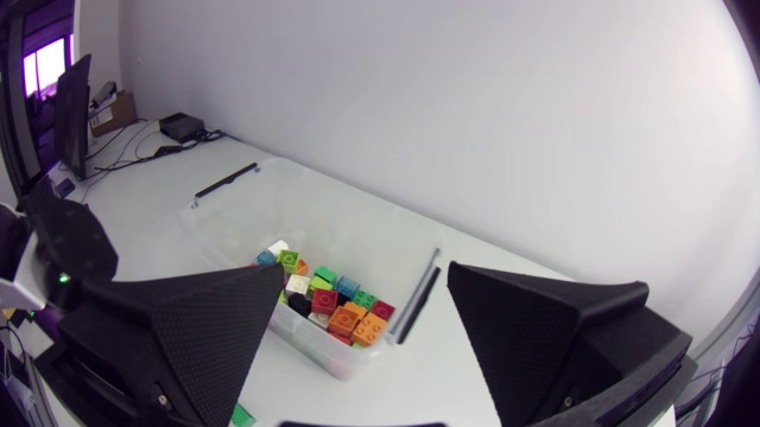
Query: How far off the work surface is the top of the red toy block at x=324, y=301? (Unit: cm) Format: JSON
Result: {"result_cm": 4.8}
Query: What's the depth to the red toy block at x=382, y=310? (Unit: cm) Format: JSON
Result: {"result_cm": 37.0}
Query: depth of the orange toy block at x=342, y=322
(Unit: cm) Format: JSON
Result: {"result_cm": 32.3}
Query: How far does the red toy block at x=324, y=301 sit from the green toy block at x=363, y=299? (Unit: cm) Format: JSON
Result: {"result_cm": 6.3}
